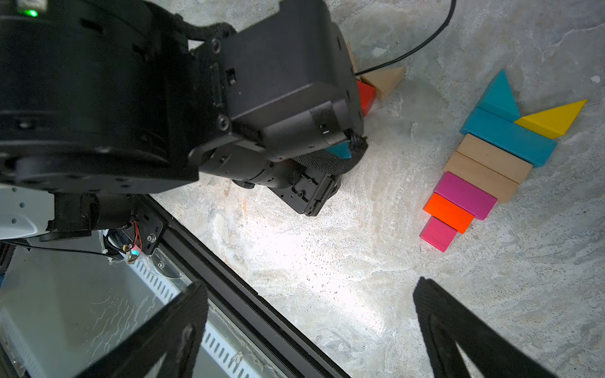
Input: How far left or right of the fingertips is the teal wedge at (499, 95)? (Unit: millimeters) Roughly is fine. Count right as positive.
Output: 223
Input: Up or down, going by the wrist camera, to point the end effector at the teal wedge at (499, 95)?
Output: up
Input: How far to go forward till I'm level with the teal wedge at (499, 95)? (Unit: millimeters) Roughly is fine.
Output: 207
